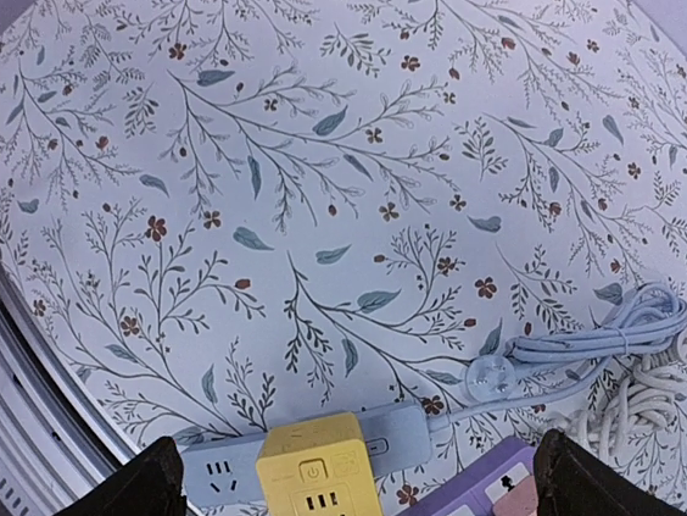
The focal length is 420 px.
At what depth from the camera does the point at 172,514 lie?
0.278ft

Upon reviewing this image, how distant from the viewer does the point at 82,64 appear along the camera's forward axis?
317 millimetres

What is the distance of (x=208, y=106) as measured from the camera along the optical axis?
0.314m

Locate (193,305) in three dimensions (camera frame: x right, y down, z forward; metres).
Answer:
(-0.110, 0.035, 0.291)

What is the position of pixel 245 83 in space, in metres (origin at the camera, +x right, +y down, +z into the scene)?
(-0.082, -0.144, 0.318)

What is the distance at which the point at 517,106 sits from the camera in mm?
326

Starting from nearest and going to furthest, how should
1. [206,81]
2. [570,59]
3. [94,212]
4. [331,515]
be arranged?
[331,515], [94,212], [206,81], [570,59]

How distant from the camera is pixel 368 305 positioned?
0.296 metres

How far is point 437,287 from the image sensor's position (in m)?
0.300

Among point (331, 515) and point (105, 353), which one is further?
point (105, 353)

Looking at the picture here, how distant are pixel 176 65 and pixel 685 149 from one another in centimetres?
52.0

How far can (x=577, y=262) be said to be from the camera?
12.12 inches

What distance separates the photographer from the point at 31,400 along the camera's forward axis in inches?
10.71

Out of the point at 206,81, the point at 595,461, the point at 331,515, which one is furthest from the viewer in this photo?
the point at 206,81

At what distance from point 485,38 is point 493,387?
0.304 m

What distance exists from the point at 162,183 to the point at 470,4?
0.329 m

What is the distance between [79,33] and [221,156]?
230 mm

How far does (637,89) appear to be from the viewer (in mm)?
339

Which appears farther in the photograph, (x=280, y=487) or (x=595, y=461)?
(x=280, y=487)

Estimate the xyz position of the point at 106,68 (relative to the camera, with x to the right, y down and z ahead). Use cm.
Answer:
(-22.2, -17.4, 31.7)

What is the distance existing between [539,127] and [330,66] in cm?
18.8

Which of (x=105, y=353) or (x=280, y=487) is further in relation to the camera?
(x=105, y=353)

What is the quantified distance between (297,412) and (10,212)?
0.310 metres
